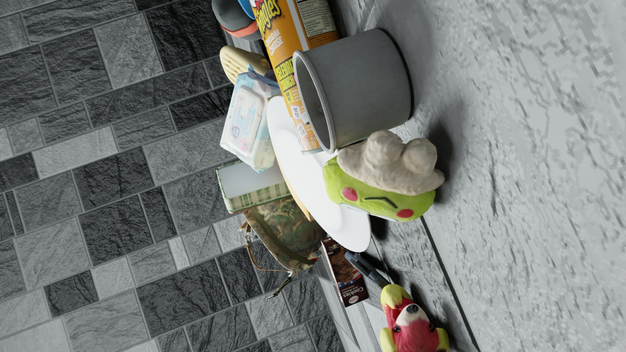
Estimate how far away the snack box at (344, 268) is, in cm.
88.0
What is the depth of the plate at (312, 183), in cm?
61.7
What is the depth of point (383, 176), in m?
0.320
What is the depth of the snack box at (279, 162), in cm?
79.0
